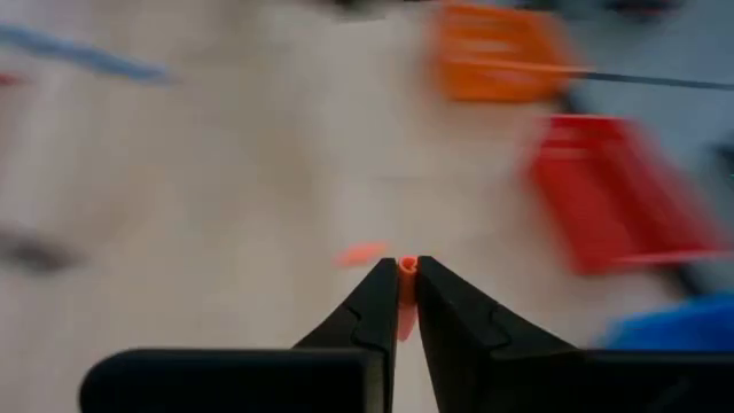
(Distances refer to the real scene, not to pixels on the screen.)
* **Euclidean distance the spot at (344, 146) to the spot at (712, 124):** 282.5 cm
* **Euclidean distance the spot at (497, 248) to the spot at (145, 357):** 30.9 cm
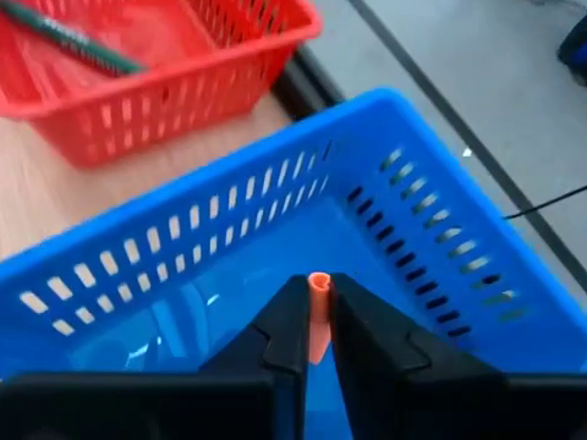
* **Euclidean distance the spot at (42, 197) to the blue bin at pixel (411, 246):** 15.0 cm
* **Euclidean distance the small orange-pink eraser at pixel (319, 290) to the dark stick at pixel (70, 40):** 16.7 cm
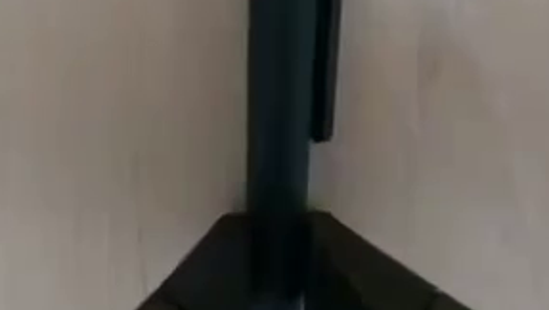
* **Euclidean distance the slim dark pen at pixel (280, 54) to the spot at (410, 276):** 3.4 cm
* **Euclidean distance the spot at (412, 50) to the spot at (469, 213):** 2.9 cm
